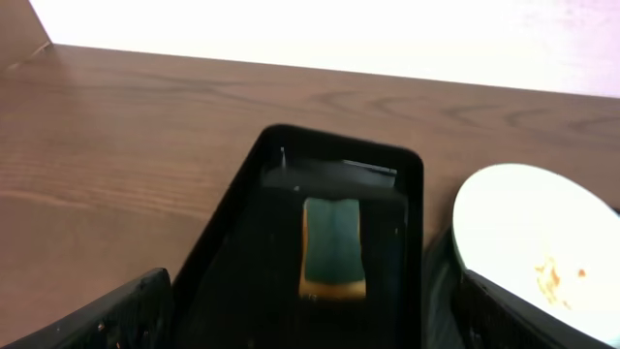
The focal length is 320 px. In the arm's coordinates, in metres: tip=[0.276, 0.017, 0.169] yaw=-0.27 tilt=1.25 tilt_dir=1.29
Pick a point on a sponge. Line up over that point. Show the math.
Sponge: at (333, 246)
Going straight down, the gripper lands: below the image
Offset right in the image ≈ 0.028 m
Offset up in the image ≈ 0.108 m
Image right, in the arm's axes = (cos(yaw), sin(yaw)) = (cos(-0.27), sin(-0.27)) = (0.964, -0.267)
Image up, in the arm's axes = (-sin(yaw), cos(yaw)) = (0.267, 0.964)
Move = offset right * image right + offset up * image up = 0.028 * (0.964, -0.267) + 0.108 * (0.267, 0.964) = (0.056, 0.097) m
Goal = tip + move = (0.276, 0.017) + (0.056, 0.097) = (0.332, 0.114) m
Distance to move = sqrt(0.056^2 + 0.097^2) = 0.112 m
Lined up already (within 0.02 m)? 0.112 >= 0.02, so no
